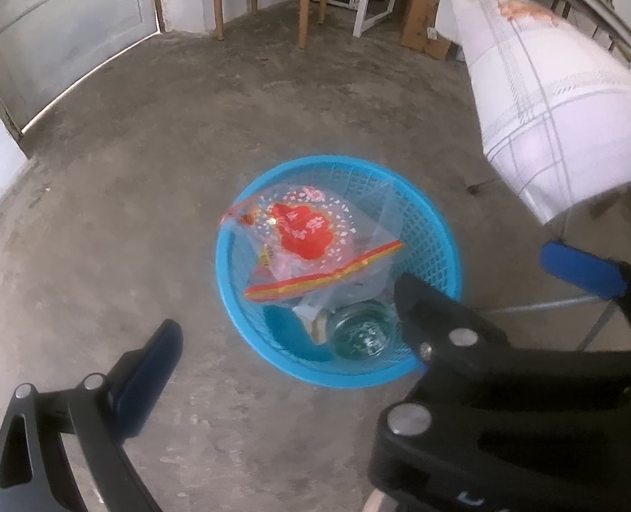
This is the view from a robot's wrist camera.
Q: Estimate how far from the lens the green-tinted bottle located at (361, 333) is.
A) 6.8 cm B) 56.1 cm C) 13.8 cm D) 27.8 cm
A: D
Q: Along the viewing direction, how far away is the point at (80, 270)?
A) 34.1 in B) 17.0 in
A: B
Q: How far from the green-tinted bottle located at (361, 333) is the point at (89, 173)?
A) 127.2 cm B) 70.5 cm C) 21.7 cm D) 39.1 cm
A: B
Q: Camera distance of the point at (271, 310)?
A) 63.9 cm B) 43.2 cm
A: B
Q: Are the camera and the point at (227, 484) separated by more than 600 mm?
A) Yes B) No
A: B
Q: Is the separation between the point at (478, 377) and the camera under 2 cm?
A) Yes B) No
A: B
